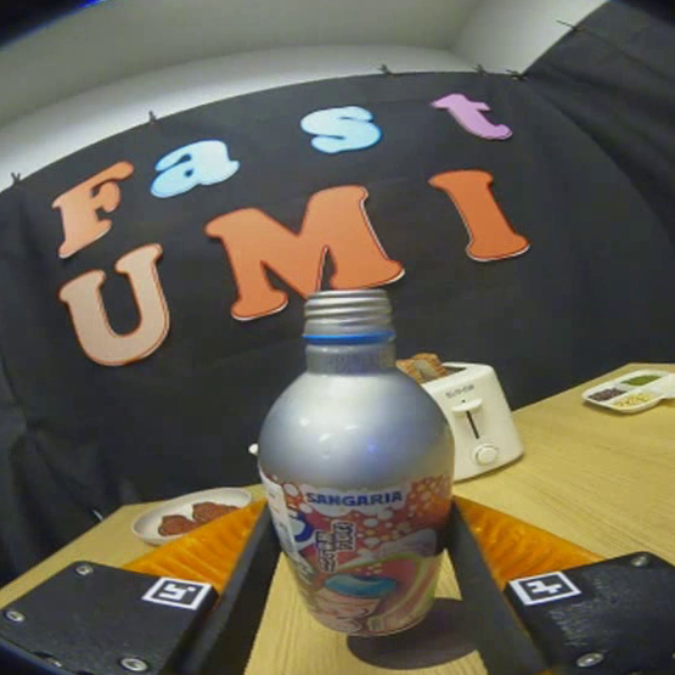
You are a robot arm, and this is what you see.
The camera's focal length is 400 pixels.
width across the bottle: 5.7 centimetres
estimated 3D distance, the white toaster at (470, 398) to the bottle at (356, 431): 38.0 centimetres
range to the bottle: 10.4 centimetres
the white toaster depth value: 45.4 centimetres
